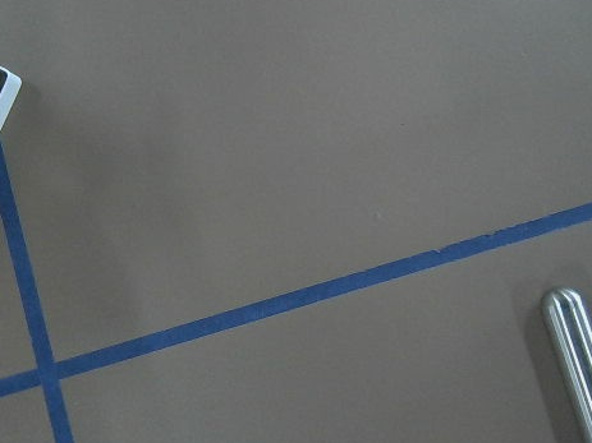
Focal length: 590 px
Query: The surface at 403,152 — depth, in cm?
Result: around 35.2 centimetres
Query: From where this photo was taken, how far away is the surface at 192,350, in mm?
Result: around 349 millimetres
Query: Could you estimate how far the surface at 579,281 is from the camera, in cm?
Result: around 34.2 centimetres
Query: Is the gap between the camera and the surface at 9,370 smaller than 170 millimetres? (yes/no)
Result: no
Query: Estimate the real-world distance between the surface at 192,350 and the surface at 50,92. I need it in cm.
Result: around 17.7 centimetres
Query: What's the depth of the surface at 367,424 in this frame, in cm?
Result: around 34.2 centimetres
